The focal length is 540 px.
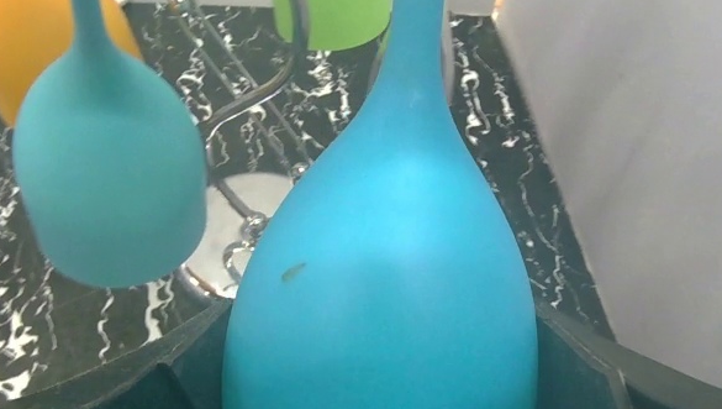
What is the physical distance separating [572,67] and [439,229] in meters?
0.502

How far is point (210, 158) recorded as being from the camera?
0.539 meters

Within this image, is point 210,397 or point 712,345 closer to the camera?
point 210,397

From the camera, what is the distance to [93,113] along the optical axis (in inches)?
8.04

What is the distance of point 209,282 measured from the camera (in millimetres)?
444

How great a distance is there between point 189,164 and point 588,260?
0.412 metres

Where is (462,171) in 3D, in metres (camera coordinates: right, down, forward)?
(0.020, -0.006, 0.103)

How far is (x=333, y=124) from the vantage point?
1.916ft

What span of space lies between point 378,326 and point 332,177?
0.100 feet

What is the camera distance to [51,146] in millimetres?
212

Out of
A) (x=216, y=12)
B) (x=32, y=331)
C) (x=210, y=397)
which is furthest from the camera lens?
(x=216, y=12)

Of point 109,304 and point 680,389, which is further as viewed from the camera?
point 109,304

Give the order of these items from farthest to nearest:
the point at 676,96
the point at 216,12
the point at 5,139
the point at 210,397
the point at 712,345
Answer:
the point at 216,12 → the point at 5,139 → the point at 676,96 → the point at 712,345 → the point at 210,397

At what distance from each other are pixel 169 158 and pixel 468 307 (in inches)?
6.51

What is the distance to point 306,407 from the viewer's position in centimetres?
9.4

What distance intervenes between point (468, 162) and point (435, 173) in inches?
0.42

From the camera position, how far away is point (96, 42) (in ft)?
0.633

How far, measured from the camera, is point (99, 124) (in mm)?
206

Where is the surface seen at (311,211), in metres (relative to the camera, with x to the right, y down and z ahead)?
(-0.009, 0.002, 0.102)

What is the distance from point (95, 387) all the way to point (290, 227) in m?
0.042

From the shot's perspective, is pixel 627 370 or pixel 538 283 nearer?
pixel 627 370

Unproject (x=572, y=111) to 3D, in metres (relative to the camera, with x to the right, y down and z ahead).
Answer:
(0.213, -0.093, 0.534)

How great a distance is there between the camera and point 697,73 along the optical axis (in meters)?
0.365
